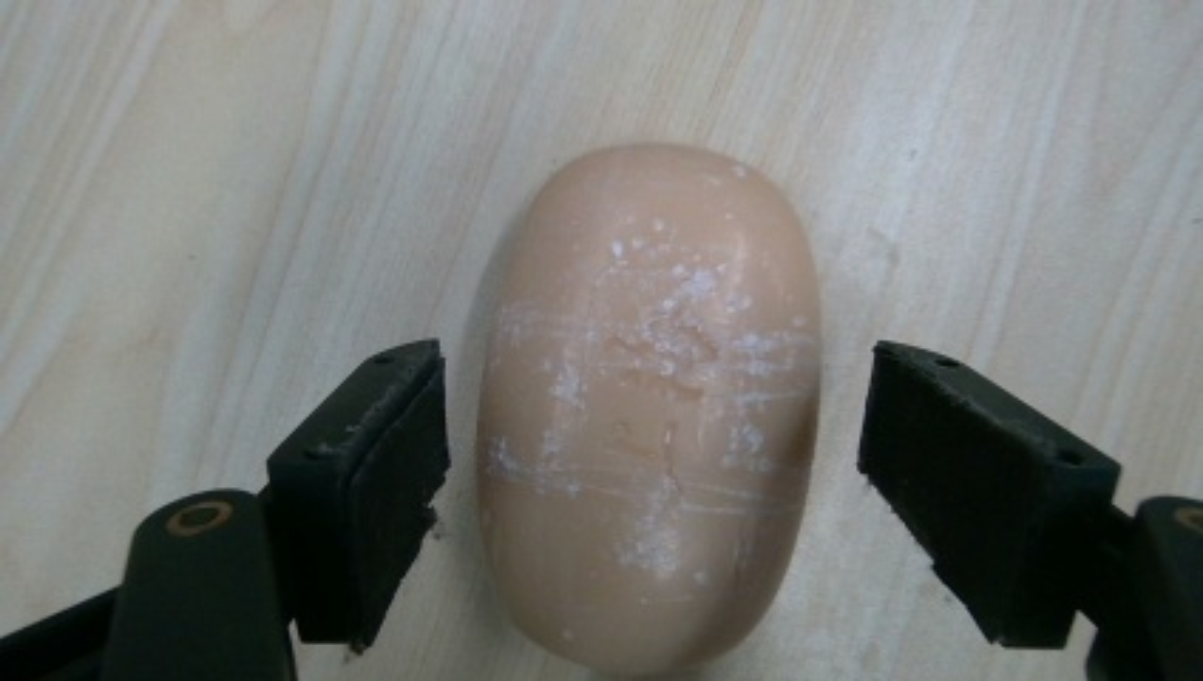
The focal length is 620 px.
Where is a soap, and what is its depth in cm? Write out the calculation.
Position in the image: (648, 387)
Edge pixels: (484, 389), (814, 430)
Apparent span = √((814 - 484)² + (430 - 389)²) = 333 px
Actual span ≈ 5.6 cm
Depth = focal length × actual span / apparent span = 620 × 5.6 / 333 = 10.4 cm
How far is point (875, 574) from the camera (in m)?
0.12
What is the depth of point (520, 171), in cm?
12.6
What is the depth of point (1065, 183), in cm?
12.7
